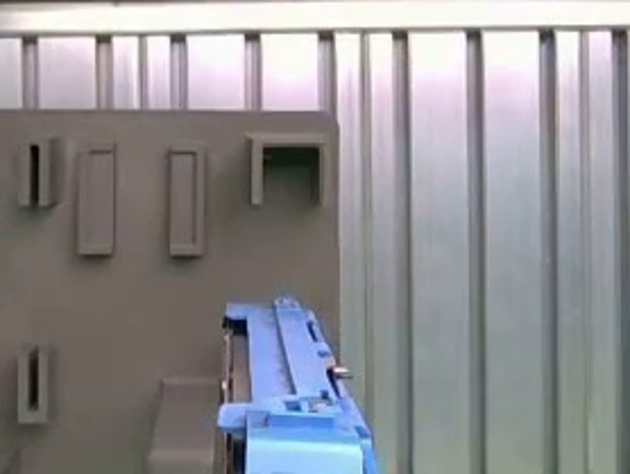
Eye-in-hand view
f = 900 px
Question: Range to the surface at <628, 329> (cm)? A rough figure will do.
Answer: 51 cm

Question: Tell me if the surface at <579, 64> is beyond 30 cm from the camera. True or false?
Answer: true

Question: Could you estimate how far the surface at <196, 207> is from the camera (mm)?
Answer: 462 mm

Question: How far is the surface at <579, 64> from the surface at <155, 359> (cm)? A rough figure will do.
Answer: 28 cm

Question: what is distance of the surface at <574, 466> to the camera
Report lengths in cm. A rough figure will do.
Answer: 51 cm

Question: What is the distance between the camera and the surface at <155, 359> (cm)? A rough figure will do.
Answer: 48 cm

